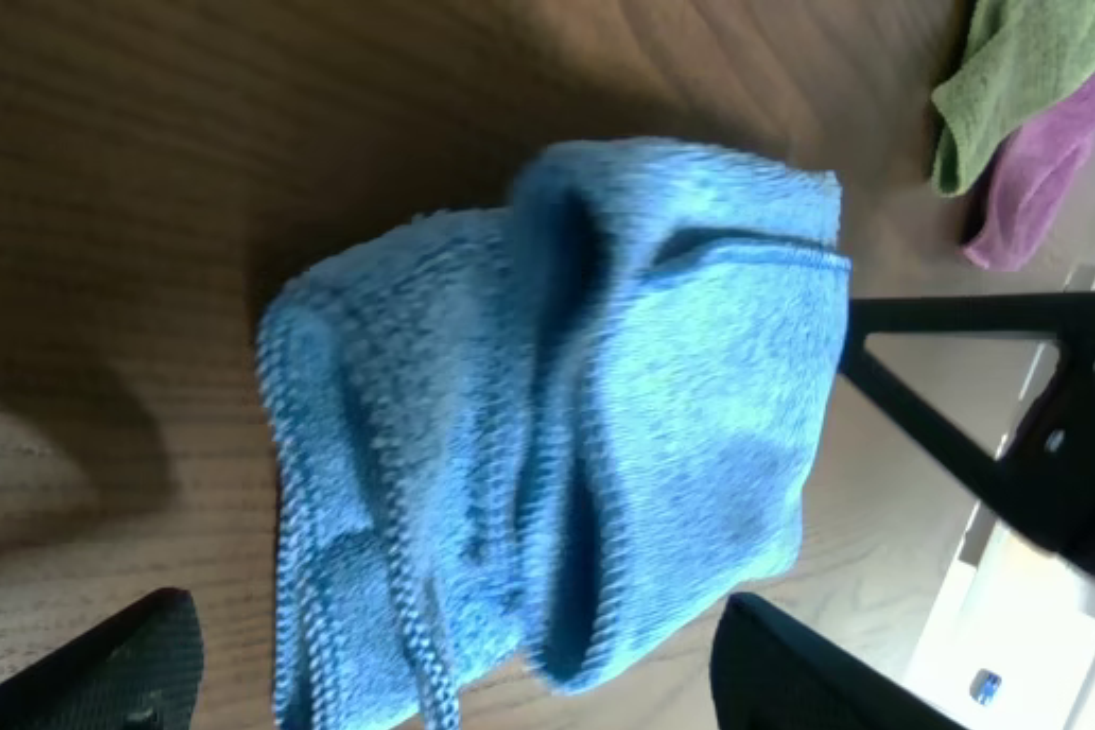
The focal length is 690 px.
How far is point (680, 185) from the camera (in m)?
0.129
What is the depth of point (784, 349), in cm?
16.7
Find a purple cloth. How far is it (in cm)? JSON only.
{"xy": [1047, 149], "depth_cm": 38.1}
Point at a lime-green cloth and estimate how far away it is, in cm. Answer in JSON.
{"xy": [1043, 41], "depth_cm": 30.7}
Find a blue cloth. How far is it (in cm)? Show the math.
Pixel: (546, 363)
Edges: (546, 150), (570, 691)
Size in the image = sqrt((570 - 546)^2 + (691 - 150)^2) = 542 px
True size ≈ 10.3 cm
Distance from the camera = focal length * true size / size in the image = 690 * 10.3 / 542 = 13.1 cm
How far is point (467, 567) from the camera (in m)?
0.126
